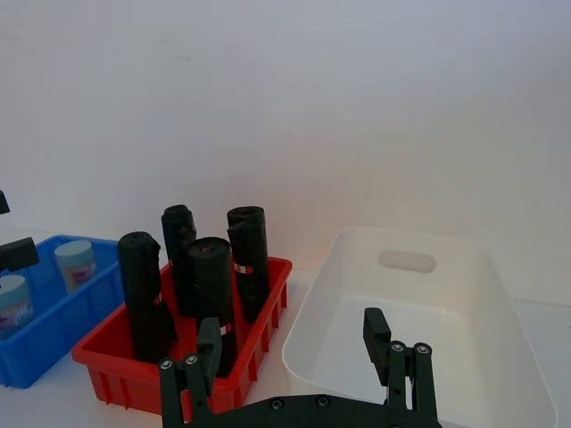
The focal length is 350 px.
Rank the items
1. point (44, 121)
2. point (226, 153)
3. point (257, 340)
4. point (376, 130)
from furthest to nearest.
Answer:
point (44, 121), point (226, 153), point (376, 130), point (257, 340)

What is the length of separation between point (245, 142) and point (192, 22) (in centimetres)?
19.2

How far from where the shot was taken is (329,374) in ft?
1.323

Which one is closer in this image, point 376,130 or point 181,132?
point 376,130

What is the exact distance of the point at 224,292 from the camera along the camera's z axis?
357 mm

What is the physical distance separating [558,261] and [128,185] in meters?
0.713

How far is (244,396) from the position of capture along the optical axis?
36.7 cm

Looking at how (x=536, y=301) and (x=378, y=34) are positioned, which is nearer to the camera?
(x=378, y=34)

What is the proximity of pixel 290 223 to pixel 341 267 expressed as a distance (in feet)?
0.423

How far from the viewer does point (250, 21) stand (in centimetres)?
49.6

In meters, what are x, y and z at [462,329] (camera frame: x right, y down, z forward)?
(0.234, 0.151, 0.456)

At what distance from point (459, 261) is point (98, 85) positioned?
0.637 meters

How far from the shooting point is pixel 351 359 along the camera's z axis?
42.3cm

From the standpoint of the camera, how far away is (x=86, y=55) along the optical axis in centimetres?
58.4

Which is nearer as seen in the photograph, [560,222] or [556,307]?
[560,222]

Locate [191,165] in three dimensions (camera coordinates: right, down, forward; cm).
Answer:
(-16.0, -8.5, 60.7)

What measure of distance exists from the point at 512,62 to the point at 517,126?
77 millimetres

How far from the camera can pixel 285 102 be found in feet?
1.714

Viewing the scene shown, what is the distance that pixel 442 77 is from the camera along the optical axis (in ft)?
1.475

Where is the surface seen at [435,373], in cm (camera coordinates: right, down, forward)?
(17.4, 18.2, 39.9)

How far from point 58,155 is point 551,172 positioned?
2.698 ft

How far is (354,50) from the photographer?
0.469m

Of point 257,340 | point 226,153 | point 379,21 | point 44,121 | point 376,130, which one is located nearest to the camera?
point 257,340
